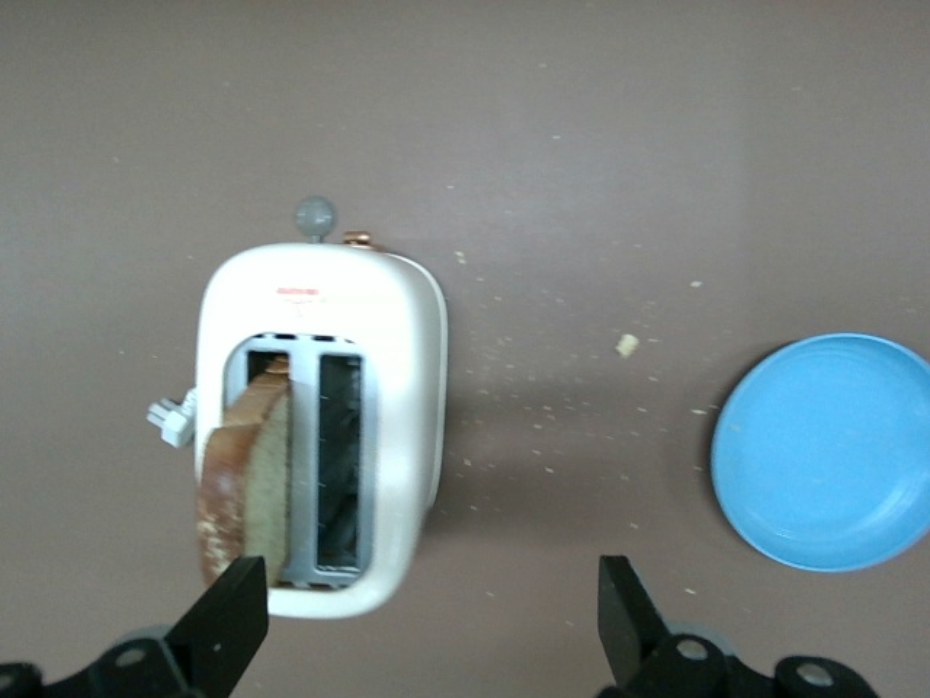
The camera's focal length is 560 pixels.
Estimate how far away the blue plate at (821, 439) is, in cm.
46.9
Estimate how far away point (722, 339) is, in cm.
46.8
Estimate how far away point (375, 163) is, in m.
0.459
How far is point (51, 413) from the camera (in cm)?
48.8
